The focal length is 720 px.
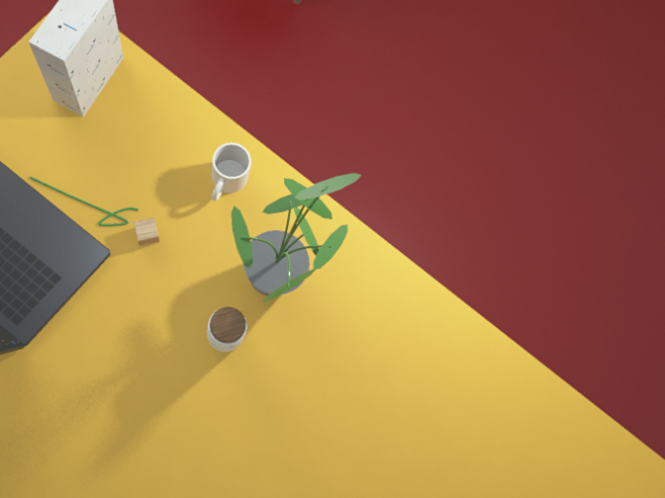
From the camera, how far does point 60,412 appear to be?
4.012ft

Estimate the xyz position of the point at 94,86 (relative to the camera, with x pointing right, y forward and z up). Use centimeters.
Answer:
(-44.6, 133.7, 30.5)

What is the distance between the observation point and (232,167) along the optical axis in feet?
4.551

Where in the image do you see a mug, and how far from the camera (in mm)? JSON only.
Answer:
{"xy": [230, 166], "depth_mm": 1387}

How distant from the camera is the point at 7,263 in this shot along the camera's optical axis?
1.256 metres

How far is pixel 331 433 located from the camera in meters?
1.299

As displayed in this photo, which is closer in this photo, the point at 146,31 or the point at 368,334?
the point at 368,334

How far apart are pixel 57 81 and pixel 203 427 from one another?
66.1 cm

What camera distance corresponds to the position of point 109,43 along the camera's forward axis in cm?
130.3

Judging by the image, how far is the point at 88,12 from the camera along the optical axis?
1.187m

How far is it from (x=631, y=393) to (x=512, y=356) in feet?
4.059

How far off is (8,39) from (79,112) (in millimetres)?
1235

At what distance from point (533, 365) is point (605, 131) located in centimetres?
153.5

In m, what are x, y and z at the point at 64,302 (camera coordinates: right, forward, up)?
(-0.474, 1.260, -0.096)

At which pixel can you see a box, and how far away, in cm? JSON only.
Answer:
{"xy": [77, 50], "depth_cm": 118.8}

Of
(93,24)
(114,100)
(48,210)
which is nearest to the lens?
(93,24)

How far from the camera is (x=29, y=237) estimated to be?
4.184 ft

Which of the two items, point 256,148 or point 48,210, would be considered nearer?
point 48,210

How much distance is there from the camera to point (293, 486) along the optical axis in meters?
1.264
